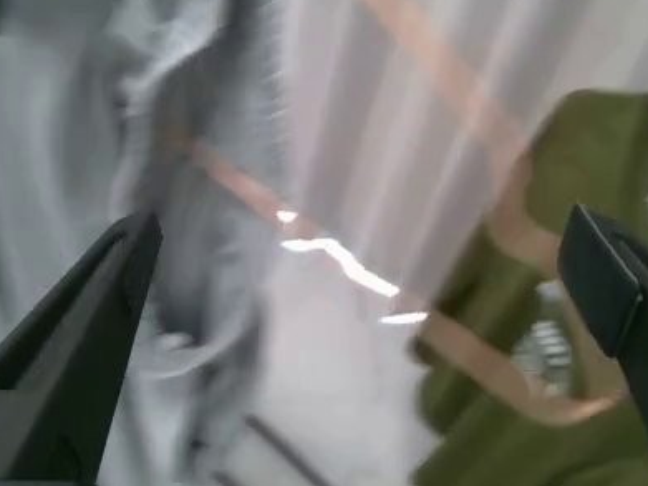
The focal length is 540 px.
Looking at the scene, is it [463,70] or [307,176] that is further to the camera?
[307,176]

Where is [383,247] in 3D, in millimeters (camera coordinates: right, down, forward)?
(180, 14, 1626)

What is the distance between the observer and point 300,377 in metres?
1.390

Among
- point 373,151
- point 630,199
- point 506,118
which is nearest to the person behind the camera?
point 630,199

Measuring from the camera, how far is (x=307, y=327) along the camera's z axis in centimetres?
152.1

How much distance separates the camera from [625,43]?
1.012 meters

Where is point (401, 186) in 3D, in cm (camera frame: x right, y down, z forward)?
(21.6, -15.8, 149.3)

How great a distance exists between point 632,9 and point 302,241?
3.619ft

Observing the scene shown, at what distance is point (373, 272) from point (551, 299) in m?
1.122

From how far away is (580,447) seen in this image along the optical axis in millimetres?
487

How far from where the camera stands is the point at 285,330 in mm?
1491

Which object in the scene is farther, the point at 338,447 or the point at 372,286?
the point at 372,286

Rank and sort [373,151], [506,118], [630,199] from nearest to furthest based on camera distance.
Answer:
[630,199] < [506,118] < [373,151]

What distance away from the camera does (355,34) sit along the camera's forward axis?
1.383 meters

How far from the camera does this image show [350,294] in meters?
1.661

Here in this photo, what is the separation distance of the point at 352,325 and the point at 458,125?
638 millimetres

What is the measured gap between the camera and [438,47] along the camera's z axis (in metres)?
1.264

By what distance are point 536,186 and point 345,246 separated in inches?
44.06

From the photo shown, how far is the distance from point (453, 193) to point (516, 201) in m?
0.733

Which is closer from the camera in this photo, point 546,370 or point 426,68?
point 546,370

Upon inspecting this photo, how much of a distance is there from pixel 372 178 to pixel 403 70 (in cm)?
33.0

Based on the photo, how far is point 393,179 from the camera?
1508 mm

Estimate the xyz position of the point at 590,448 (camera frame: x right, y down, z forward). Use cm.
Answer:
(23.6, 18.1, 47.4)
